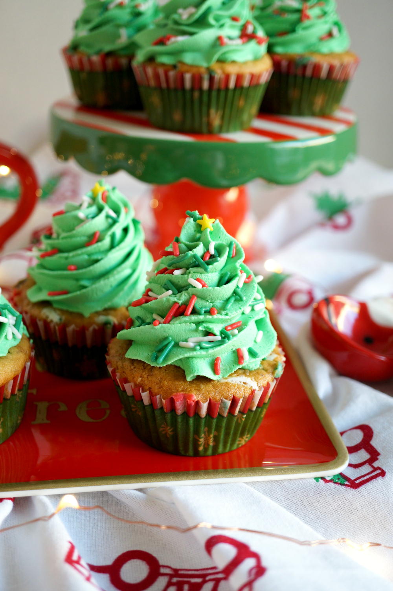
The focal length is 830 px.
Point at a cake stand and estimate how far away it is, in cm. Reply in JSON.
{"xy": [202, 157], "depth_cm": 40.7}
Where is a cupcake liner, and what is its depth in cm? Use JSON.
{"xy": [192, 419], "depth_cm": 32.8}
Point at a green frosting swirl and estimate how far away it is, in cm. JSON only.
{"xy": [201, 314], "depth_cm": 32.5}
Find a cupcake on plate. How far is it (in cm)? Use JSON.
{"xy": [197, 348], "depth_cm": 31.9}
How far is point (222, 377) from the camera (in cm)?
32.5
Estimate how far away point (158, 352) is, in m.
0.324
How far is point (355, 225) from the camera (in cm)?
55.4
